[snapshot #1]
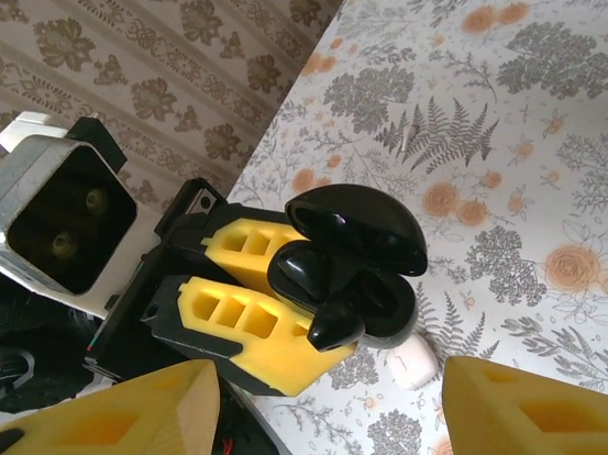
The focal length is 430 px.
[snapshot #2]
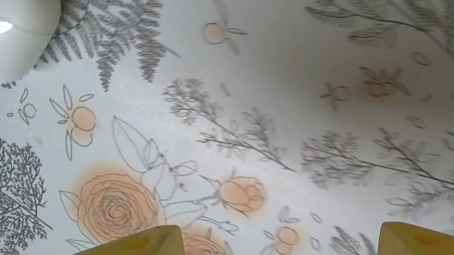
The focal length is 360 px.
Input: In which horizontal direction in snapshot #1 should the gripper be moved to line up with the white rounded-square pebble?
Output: right
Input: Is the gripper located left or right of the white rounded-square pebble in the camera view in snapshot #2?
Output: right
